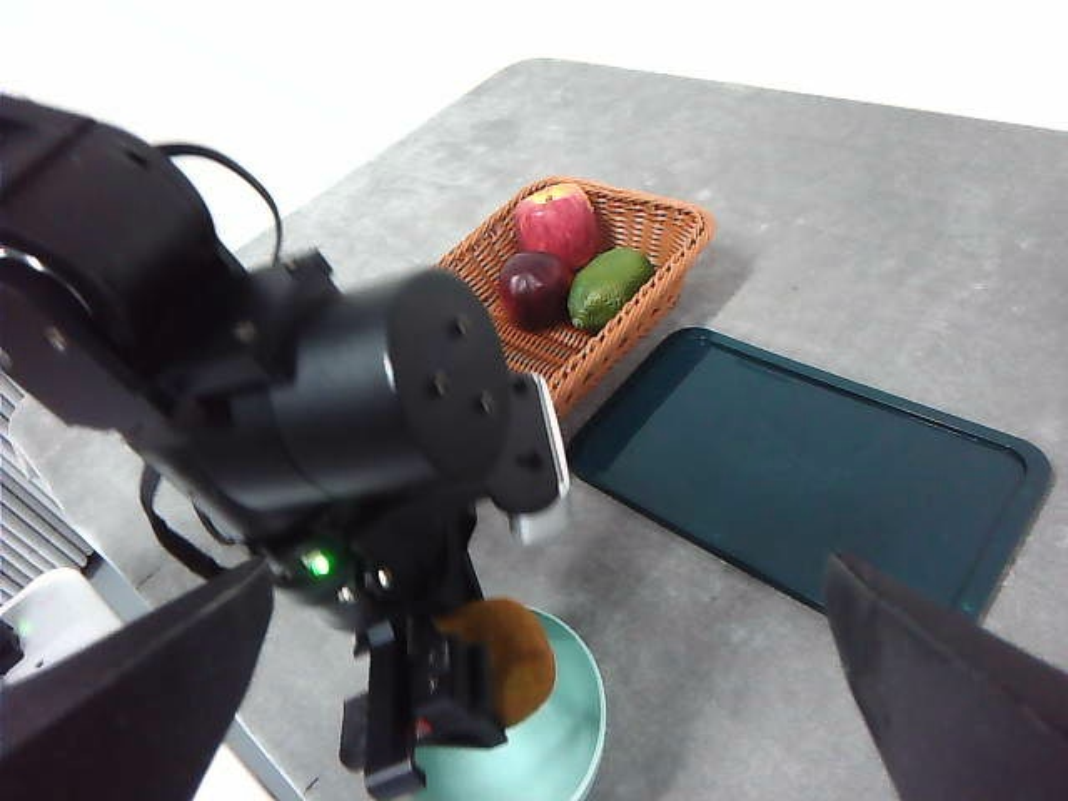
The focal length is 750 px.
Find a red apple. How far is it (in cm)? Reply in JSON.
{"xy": [554, 217], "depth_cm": 61.5}
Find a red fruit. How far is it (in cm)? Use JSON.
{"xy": [536, 279], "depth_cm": 58.0}
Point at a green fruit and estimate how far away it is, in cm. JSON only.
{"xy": [618, 274], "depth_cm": 56.7}
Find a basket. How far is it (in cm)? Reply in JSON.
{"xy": [670, 229], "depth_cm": 61.3}
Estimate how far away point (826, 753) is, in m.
0.373
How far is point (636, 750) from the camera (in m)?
0.394
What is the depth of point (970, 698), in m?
0.085
